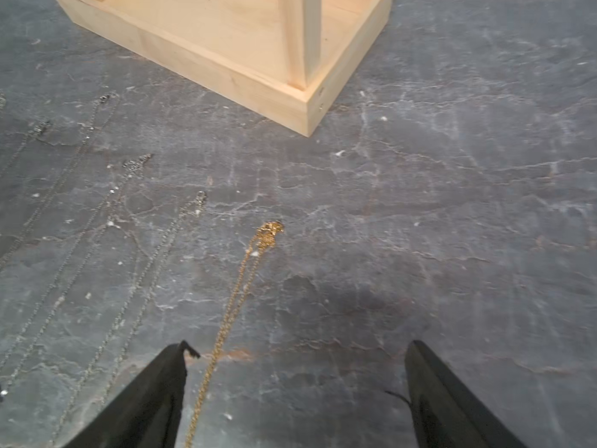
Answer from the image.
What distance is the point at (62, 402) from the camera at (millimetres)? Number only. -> 171
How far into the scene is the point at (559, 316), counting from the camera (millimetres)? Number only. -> 173
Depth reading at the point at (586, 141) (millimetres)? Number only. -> 213
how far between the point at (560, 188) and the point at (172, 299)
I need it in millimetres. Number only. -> 273
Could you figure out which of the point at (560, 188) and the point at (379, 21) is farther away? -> point at (379, 21)
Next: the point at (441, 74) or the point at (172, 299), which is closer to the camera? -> point at (172, 299)
